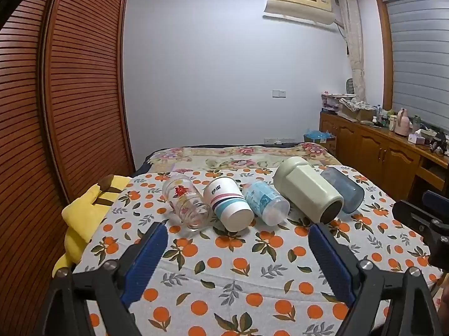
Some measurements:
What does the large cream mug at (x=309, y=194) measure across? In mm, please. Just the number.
74
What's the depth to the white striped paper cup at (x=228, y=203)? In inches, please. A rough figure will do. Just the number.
12
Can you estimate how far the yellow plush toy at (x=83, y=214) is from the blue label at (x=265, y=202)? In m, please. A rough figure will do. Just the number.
0.51
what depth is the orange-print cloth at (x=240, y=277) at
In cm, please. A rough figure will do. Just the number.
23
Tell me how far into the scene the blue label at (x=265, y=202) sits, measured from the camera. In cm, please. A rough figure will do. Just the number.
32
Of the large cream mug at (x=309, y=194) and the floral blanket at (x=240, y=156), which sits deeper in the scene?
floral blanket
